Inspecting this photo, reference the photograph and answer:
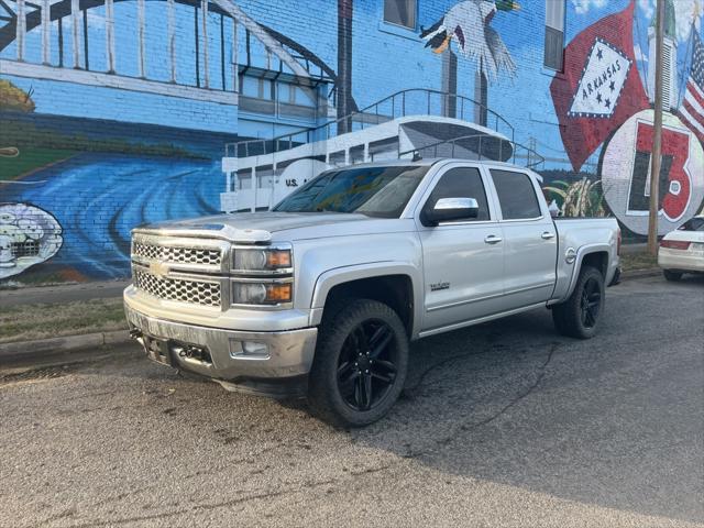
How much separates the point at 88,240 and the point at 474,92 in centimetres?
1013

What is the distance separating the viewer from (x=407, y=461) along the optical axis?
3.55 metres

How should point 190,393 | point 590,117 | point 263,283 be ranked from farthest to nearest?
point 590,117
point 190,393
point 263,283

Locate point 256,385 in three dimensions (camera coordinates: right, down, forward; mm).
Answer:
(-592, 756, 3572)

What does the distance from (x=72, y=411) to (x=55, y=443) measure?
586 millimetres

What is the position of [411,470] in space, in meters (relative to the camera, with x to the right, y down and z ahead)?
(0.36, 1.24, 3.45)

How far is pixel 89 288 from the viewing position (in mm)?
8828

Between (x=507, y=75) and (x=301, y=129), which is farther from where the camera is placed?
(x=507, y=75)

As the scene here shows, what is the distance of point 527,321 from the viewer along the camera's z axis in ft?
24.8

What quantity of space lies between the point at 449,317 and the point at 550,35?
49.7 ft

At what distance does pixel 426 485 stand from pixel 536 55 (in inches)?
620

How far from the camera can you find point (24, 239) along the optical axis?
29.1 feet

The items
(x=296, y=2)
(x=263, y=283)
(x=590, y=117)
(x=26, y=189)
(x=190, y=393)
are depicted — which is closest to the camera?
(x=263, y=283)

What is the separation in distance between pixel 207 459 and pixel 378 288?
1.68 meters

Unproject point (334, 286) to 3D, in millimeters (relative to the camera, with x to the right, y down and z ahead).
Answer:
(-114, 150, 3824)

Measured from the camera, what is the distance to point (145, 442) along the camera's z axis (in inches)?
147

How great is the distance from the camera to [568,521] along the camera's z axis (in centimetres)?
294

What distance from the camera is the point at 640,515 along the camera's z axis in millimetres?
3029

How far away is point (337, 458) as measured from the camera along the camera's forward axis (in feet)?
11.7

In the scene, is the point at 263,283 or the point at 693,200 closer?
the point at 263,283

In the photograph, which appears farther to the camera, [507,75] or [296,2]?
[507,75]

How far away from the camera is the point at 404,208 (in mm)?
4418

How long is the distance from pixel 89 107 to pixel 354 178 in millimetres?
6153
